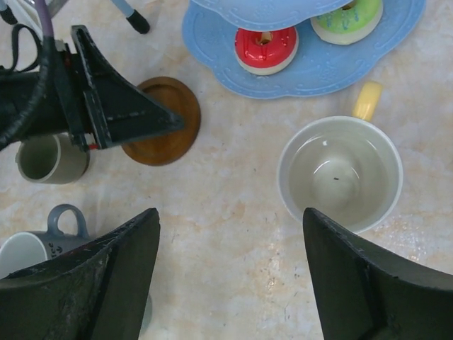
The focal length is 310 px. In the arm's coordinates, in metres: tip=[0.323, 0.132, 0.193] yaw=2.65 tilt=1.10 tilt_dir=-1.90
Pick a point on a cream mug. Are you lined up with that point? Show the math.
Cream mug: at (340, 171)
Going straight down, the gripper lands at: (285, 226)
Gap right in the image ≈ 0.058 m
Gap up in the image ≈ 0.054 m
Image right, in the arm's axes = (cos(yaw), sin(yaw)) = (cos(2.65), sin(2.65)) = (-0.882, 0.472)
Image up, in the arm's axes = (-sin(yaw), cos(yaw)) = (-0.472, -0.882)
Move = gap right × image right + gap up × image up = 0.058 × (-0.882, 0.472) + 0.054 × (-0.472, -0.882) = (-0.077, -0.020) m
Goal = tip + move = (0.323, 0.132) + (-0.077, -0.020) = (0.246, 0.112) m
Distance to move = √((-0.077)² + (-0.020)²) = 0.080 m
Lined up (within 0.02 m)? 0.080 ≥ 0.02, so no
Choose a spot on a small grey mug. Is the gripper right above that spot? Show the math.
Small grey mug: at (32, 247)
Going straight down, the gripper lands at: (285, 226)
Gap right in the image ≈ -0.242 m
Gap up in the image ≈ -0.022 m
Image right, in the arm's axes = (cos(yaw), sin(yaw)) = (cos(2.65), sin(2.65)) = (-0.882, 0.472)
Image up, in the arm's axes = (-sin(yaw), cos(yaw)) = (-0.472, -0.882)
Move = gap right × image right + gap up × image up = -0.242 × (-0.882, 0.472) + (-0.022) × (-0.472, -0.882) = (0.224, -0.095) m
Goal = tip + move = (0.323, 0.132) + (0.224, -0.095) = (0.547, 0.037) m
Distance to move = √(0.224² + (-0.095)²) = 0.243 m
Lined up (within 0.02 m)? 0.243 ≥ 0.02, so no
